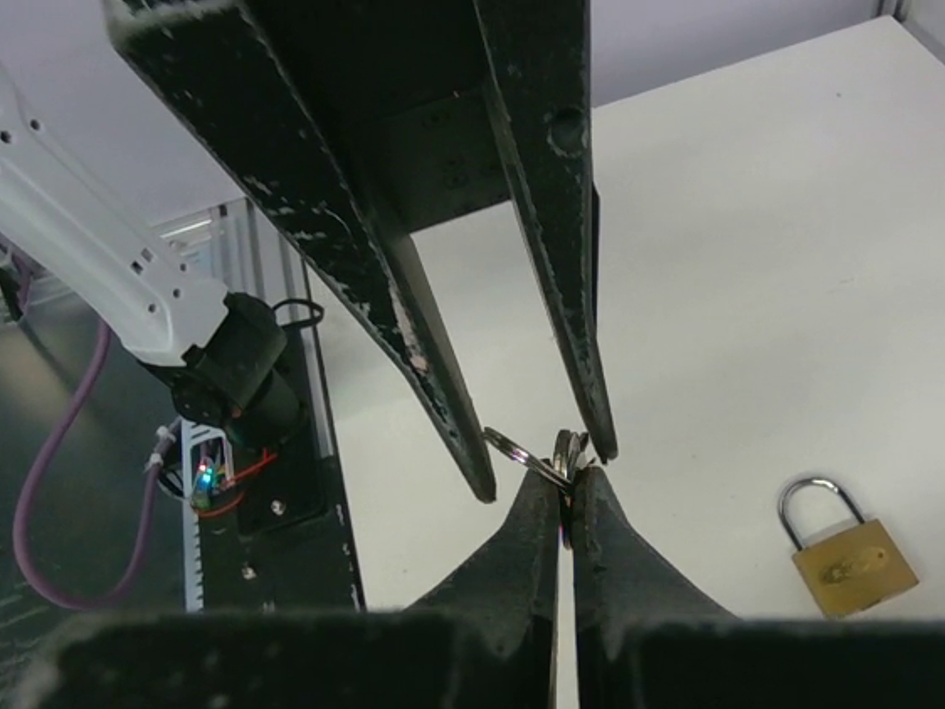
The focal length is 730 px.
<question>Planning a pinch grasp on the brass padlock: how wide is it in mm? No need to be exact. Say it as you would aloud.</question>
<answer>sixty-six millimetres</answer>
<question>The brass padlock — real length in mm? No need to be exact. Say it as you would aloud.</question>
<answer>one hundred two millimetres</answer>
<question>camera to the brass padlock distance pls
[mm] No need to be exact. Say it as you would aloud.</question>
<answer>four hundred eighty-eight millimetres</answer>
